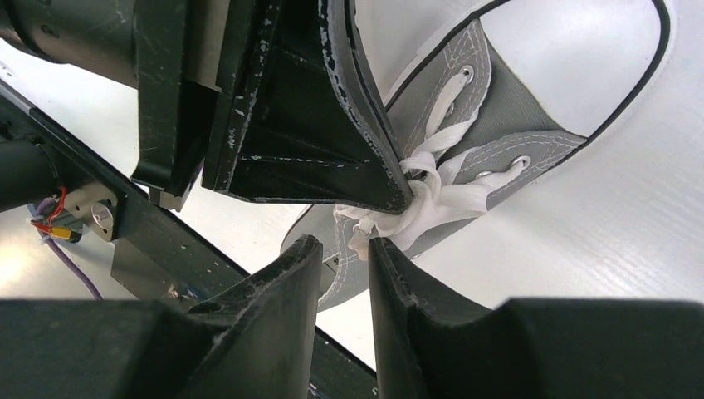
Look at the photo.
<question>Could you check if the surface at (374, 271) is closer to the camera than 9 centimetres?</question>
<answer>no</answer>
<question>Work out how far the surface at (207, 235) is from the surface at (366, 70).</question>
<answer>25.3 centimetres</answer>
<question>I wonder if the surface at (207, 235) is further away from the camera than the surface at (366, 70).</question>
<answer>yes</answer>
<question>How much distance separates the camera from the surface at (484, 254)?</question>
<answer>22.9 centimetres</answer>
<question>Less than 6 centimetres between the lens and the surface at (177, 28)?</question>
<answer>no</answer>
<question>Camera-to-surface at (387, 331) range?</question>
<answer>9.6 centimetres</answer>
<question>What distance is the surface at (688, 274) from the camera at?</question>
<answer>18.9 centimetres</answer>
